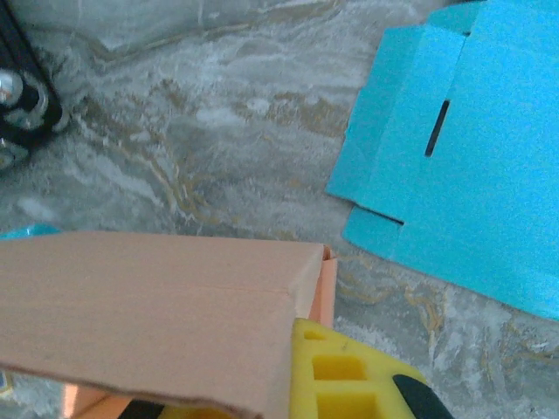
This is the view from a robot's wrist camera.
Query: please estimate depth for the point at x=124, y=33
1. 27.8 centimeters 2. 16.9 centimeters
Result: 1. 27.8 centimeters
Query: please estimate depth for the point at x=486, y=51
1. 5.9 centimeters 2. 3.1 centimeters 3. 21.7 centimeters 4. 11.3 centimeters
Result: 3. 21.7 centimeters
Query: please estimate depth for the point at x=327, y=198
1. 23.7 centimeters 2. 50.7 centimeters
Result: 1. 23.7 centimeters
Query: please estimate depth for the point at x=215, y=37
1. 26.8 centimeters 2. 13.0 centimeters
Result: 1. 26.8 centimeters
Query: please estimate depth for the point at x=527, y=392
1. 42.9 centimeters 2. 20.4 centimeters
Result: 2. 20.4 centimeters
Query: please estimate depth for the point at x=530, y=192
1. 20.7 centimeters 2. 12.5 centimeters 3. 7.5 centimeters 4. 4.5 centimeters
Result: 1. 20.7 centimeters
